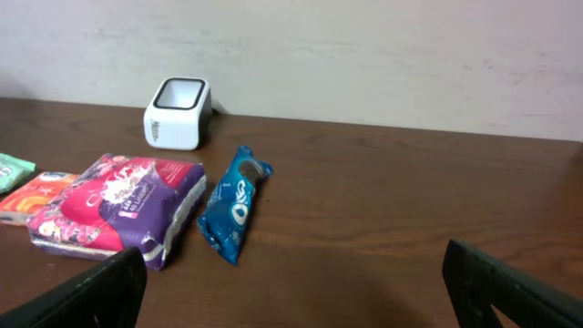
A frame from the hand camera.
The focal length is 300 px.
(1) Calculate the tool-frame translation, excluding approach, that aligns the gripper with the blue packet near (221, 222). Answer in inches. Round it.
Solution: left 3 in; down 4 in
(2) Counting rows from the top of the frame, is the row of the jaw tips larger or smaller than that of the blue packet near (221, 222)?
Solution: larger
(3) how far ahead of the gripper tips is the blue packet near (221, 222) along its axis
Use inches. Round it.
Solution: 7 in
